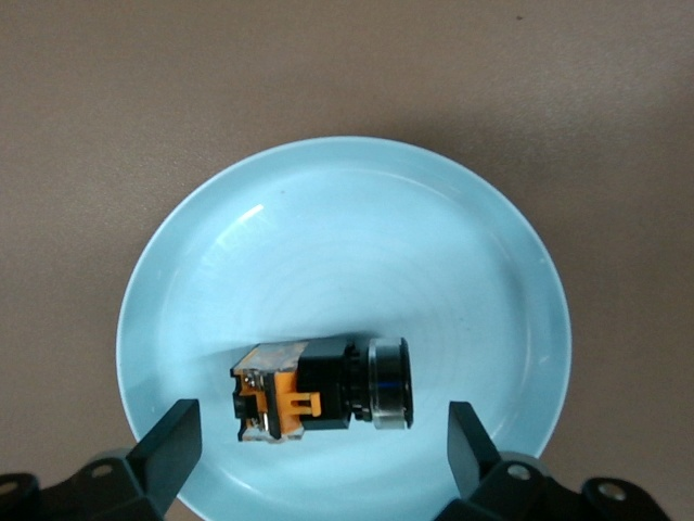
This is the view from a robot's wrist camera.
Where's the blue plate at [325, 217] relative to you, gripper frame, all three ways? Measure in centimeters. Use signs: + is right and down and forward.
[0.0, -8.1, 1.6]
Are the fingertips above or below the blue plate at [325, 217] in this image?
below
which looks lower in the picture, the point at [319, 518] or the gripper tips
the point at [319, 518]
